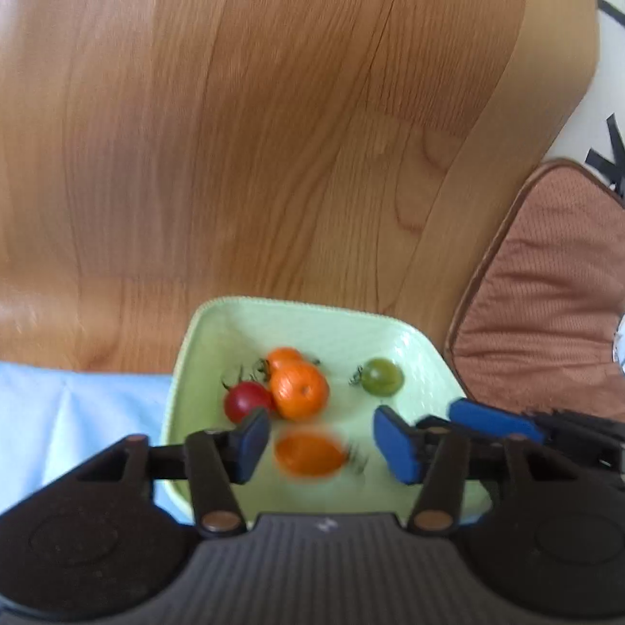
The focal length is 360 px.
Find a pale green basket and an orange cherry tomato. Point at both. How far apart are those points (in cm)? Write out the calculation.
Pale green basket: at (231, 332), depth ≈ 24.8 cm
Orange cherry tomato: at (297, 385), depth ≈ 21.8 cm
Difference across the image ≈ 5.9 cm
Depth difference = 24.8 - 21.8 = 3.0 cm
Straight-line distance = √(difference across the image² + depth difference²) = √(5.9² + 3.0²) = 6.6 cm
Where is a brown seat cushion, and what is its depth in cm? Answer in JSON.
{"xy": [530, 341], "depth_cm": 36.6}
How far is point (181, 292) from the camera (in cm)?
25.5
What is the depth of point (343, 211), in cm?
24.7
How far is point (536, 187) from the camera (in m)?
0.257
